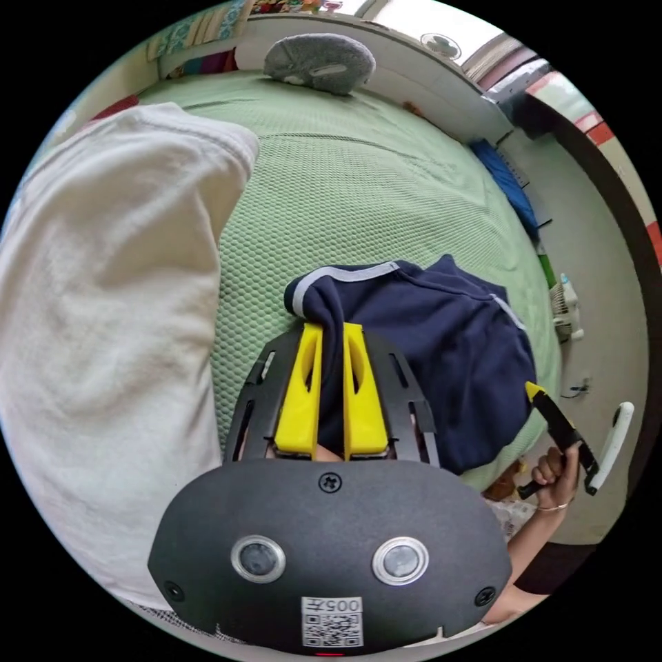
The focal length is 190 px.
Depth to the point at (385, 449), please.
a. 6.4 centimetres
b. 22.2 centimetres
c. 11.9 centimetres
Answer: a
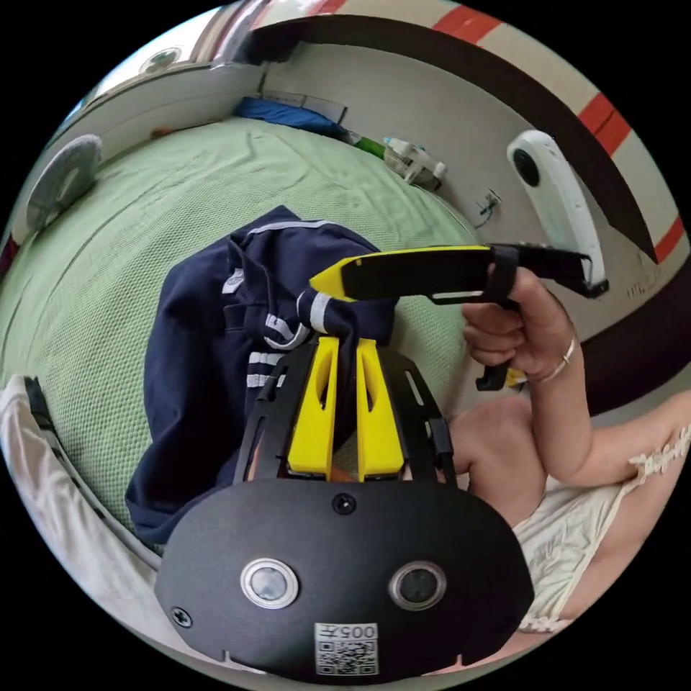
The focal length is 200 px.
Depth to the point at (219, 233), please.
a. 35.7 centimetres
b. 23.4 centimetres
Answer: b
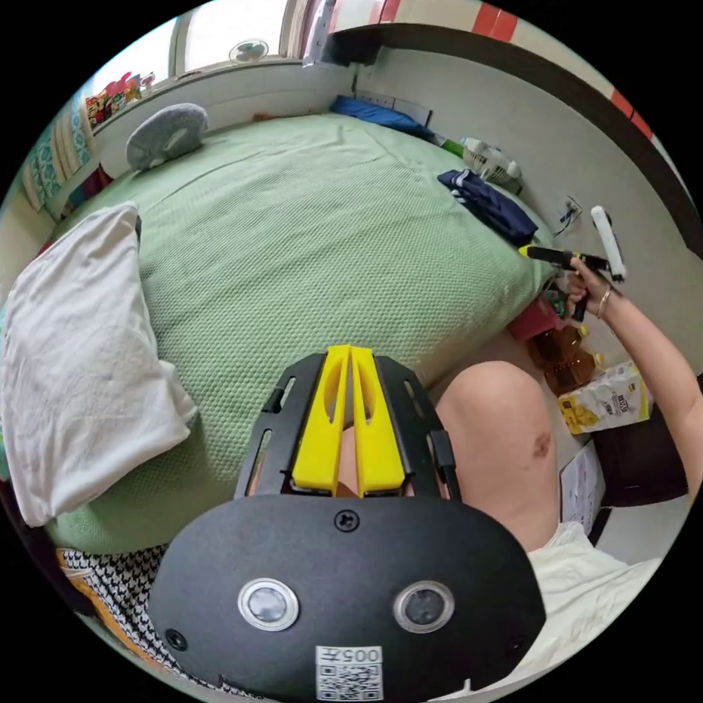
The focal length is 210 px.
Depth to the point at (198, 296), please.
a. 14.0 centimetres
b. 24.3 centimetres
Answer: b
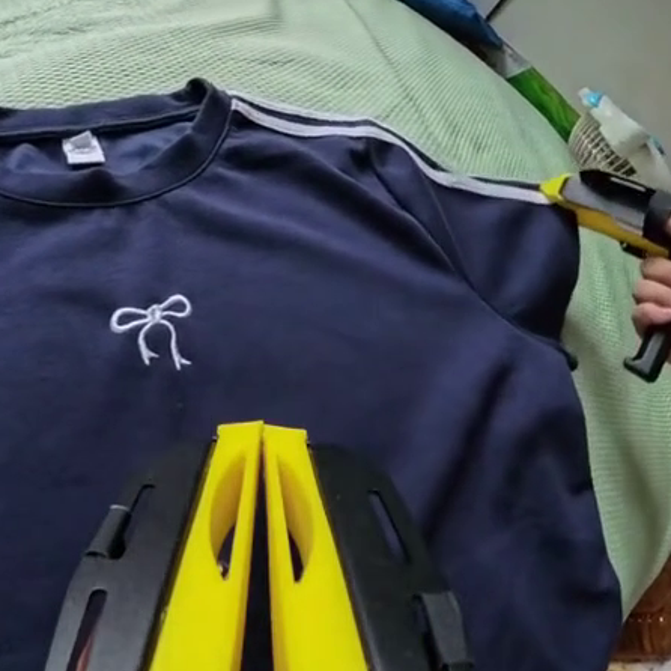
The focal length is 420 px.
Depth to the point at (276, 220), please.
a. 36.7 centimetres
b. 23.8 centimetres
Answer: b
